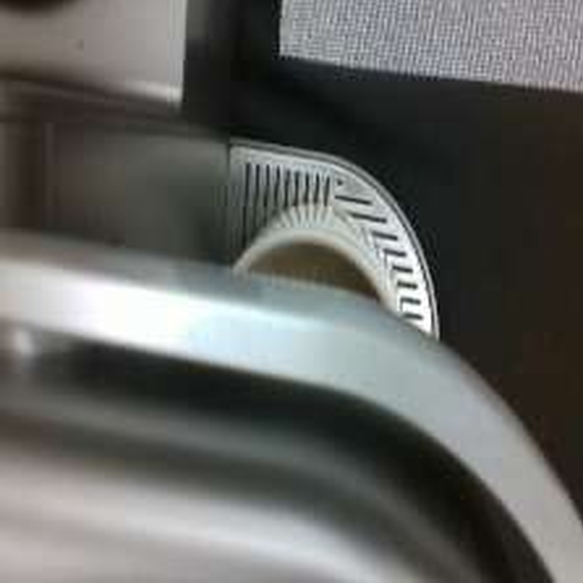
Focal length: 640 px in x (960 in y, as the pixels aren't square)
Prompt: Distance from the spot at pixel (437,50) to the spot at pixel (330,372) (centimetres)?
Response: 30.4 cm.

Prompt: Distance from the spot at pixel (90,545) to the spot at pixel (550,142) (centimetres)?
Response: 34.6 cm.

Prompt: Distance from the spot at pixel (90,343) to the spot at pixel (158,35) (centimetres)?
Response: 16.5 cm.

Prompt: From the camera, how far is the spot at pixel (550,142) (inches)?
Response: 14.7 in.

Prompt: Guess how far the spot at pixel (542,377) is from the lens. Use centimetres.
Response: 38.6 cm.

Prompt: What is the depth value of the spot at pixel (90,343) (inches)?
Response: 4.2 in.

